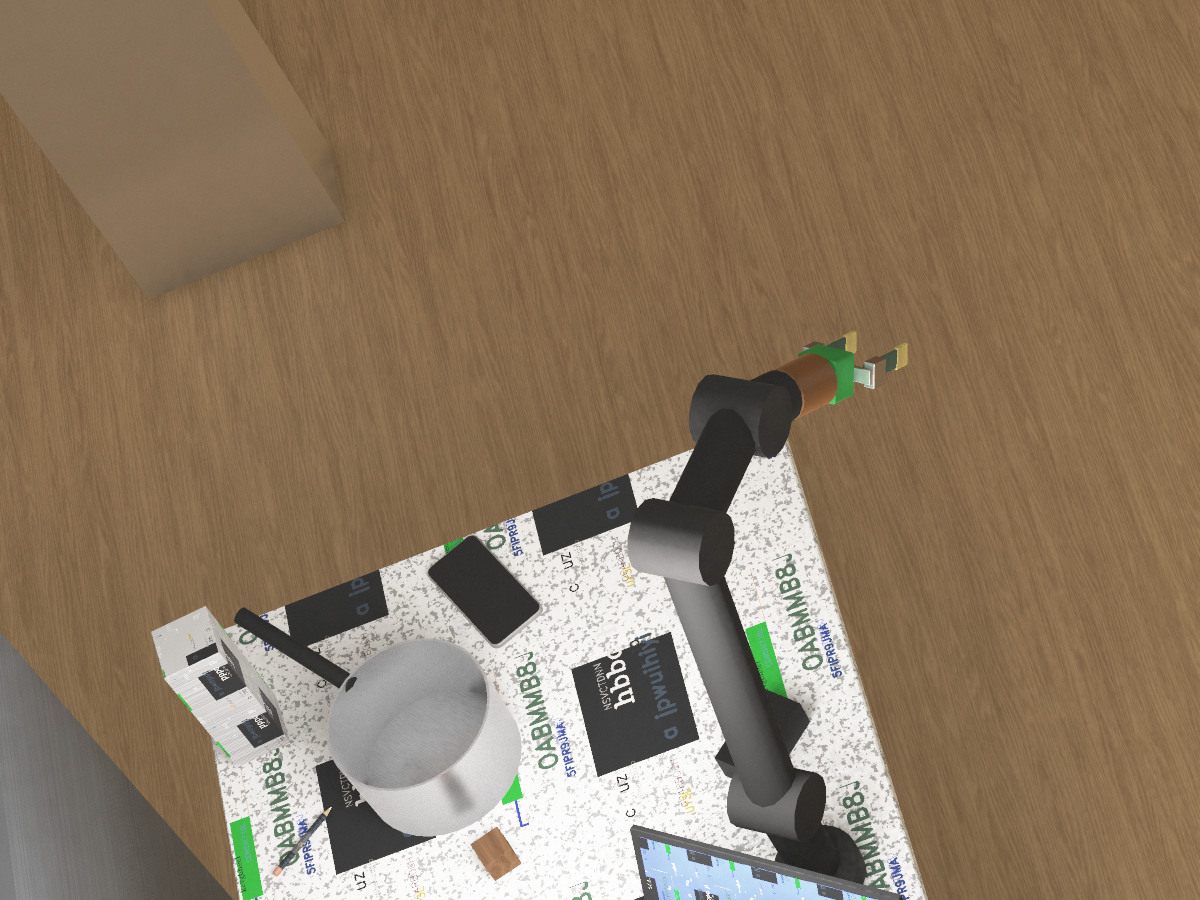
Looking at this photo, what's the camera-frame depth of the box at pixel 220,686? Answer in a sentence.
The camera is 4.51 metres from the box at pixel 220,686.
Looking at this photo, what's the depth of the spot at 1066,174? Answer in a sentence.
The camera is 5.52 metres from the spot at 1066,174.
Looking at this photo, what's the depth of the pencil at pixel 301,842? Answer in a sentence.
The camera is 4.53 metres from the pencil at pixel 301,842.
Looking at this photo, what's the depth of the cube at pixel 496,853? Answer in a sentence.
The camera is 4.39 metres from the cube at pixel 496,853.
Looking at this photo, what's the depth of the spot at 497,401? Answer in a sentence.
The camera is 5.63 metres from the spot at 497,401.
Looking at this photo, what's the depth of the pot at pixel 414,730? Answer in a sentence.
The camera is 4.57 metres from the pot at pixel 414,730.
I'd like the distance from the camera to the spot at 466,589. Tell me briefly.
Roughly 4.65 metres.
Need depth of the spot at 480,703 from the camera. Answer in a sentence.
It's roughly 4.56 metres from the lens.
